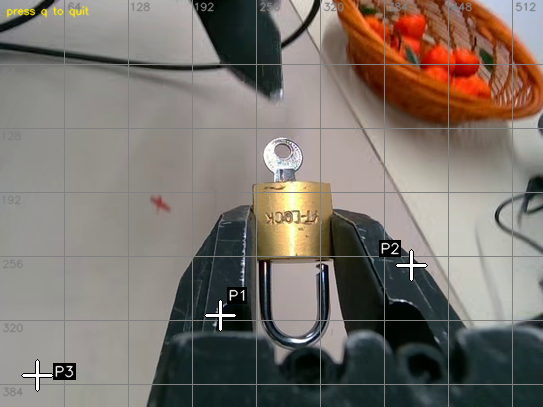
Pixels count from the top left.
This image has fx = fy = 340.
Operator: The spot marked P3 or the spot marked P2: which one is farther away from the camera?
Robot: spot marked P3
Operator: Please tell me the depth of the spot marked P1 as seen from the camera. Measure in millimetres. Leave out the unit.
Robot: 59
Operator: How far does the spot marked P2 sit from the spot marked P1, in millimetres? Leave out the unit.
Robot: 40
